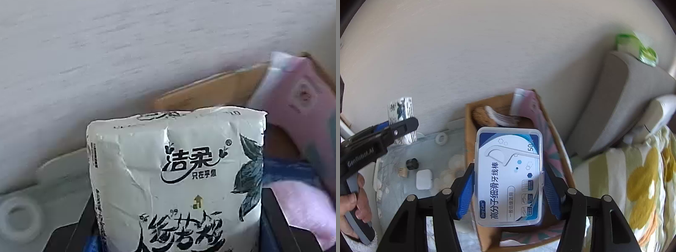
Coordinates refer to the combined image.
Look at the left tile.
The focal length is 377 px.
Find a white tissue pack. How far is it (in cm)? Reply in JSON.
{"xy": [177, 217], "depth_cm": 9.9}
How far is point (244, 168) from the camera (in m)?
0.102
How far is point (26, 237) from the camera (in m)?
0.306
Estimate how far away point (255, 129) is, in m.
0.101
